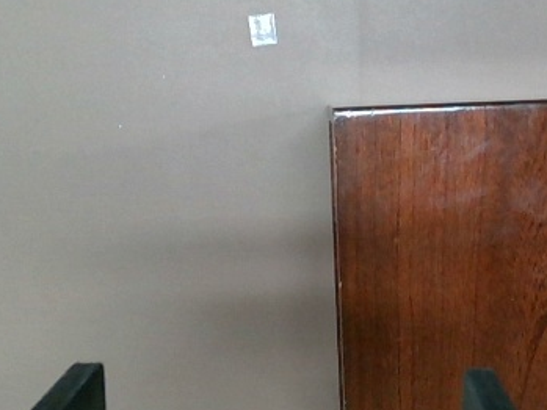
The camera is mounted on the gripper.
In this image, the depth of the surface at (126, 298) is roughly 621mm.
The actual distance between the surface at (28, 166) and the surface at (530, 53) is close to 497mm.
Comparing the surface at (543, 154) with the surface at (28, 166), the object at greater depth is the surface at (28, 166).
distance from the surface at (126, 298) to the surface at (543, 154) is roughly 421mm
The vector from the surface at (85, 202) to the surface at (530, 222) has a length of 416mm.
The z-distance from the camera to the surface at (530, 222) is 378mm.
